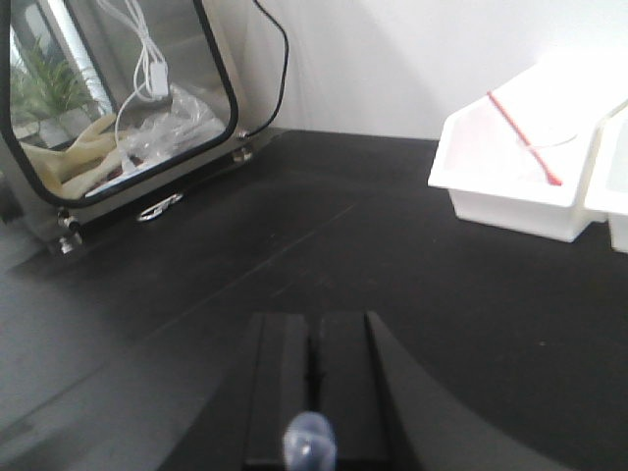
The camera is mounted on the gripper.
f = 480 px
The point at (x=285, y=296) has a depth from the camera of 52.6 cm.
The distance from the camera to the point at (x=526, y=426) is 31.8 cm.
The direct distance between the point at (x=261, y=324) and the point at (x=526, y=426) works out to 28.1 cm.
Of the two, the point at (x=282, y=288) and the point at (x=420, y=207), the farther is the point at (x=420, y=207).
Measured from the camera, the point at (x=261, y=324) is 10.8 cm away.
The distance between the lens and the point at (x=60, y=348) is 55.0 cm.
